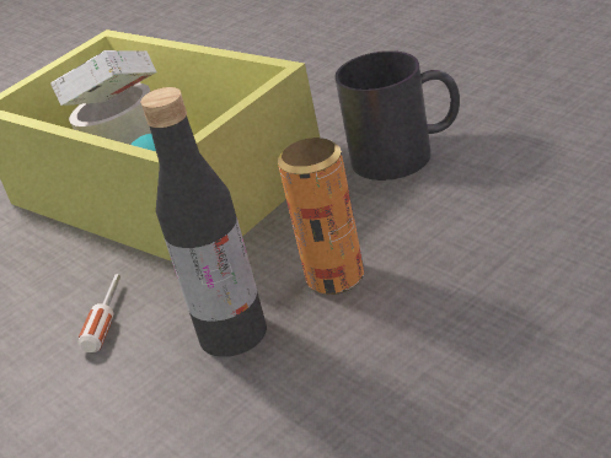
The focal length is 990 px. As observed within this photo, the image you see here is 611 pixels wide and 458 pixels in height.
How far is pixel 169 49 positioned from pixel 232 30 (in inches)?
12.96

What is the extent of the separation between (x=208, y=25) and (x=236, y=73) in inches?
16.64

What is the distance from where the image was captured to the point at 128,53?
1.028m

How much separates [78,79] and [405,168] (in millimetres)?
342

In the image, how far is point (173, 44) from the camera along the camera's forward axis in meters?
1.089

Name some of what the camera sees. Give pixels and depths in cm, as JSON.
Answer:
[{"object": "can", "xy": [321, 215], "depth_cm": 81.9}, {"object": "bottle", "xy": [202, 233], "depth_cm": 75.9}, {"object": "screwdriver", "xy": [97, 322], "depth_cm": 87.0}, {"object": "box", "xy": [103, 76], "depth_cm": 99.2}]

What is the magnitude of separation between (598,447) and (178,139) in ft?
1.212

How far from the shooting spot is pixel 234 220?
0.780 metres

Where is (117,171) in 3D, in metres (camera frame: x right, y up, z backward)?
(-0.177, 0.054, -0.930)

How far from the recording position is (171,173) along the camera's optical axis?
2.441ft

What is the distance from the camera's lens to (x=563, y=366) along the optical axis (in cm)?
74.8

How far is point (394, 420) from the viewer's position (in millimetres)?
736

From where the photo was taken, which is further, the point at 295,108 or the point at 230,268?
the point at 295,108

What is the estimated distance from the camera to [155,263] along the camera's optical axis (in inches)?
37.95

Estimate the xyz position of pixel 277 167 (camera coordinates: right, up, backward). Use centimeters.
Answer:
(-2.8, 6.1, -99.1)

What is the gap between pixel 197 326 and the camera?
32.43 inches
